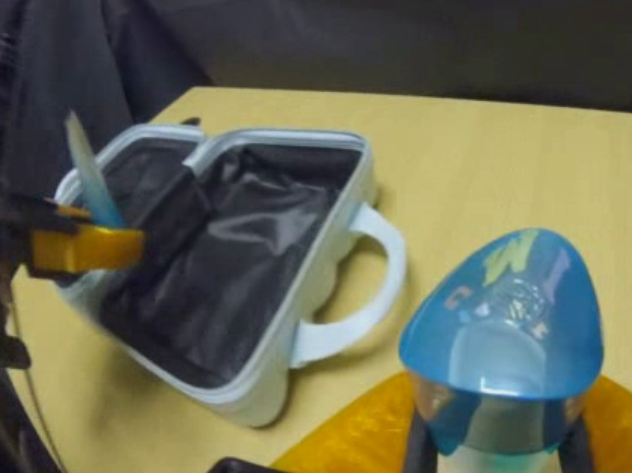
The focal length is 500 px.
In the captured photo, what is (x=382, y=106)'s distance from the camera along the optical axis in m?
0.71

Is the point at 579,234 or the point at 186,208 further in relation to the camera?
the point at 186,208

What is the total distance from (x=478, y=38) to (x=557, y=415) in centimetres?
64.1

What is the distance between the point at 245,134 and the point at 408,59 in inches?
11.60

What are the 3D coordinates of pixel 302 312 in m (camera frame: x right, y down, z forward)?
(-0.014, 0.068, 0.377)

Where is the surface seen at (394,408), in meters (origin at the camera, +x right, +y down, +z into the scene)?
(0.017, 0.053, 0.119)

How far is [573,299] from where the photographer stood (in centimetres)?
8.4

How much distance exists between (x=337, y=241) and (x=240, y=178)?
0.21 m

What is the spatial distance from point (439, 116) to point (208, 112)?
42.3 cm

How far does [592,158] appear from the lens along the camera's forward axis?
1.672ft

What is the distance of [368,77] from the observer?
736 mm

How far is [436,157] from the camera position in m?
0.58

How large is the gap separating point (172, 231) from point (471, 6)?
0.50 meters

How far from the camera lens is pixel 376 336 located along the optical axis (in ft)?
1.33

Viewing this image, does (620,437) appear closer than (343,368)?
Yes

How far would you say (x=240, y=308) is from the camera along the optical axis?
43.6 cm

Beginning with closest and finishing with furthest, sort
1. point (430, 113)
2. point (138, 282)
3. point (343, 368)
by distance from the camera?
point (343, 368)
point (138, 282)
point (430, 113)

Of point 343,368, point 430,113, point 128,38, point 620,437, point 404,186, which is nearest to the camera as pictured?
point 620,437

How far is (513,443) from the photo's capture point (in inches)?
3.47

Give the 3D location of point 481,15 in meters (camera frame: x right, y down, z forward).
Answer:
(0.210, -0.340, 0.550)

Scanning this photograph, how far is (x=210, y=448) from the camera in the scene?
367mm

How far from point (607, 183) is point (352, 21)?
1.546 ft
